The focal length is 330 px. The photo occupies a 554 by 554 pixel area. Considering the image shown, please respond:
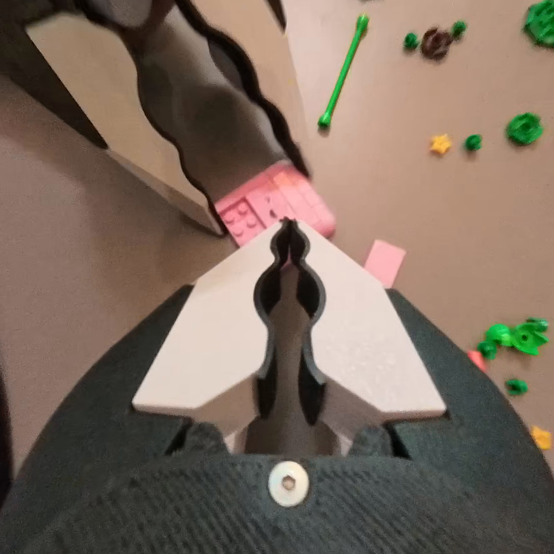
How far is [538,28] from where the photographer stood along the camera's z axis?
167 mm

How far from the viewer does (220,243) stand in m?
0.17

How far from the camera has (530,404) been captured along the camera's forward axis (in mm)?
155

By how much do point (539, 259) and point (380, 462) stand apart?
16.0 centimetres

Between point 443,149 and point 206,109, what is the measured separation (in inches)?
5.13

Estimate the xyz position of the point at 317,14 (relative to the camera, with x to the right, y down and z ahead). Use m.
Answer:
(0.024, -0.153, 0.181)

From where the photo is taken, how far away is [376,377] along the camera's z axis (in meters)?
0.07

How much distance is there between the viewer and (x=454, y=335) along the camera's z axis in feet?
0.53

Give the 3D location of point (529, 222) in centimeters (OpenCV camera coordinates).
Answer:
(12.7, -2.8, 16.1)

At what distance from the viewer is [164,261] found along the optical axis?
0.580 ft

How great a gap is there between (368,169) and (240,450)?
15.3 centimetres

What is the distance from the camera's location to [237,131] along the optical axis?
0.18 metres

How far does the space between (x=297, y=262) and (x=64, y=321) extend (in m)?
0.13

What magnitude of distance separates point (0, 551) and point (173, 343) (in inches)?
1.55

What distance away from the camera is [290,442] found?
164 millimetres

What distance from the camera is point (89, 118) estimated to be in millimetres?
119

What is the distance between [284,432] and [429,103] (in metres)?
0.18

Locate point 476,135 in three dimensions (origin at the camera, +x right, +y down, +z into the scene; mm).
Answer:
(102, -73, 161)
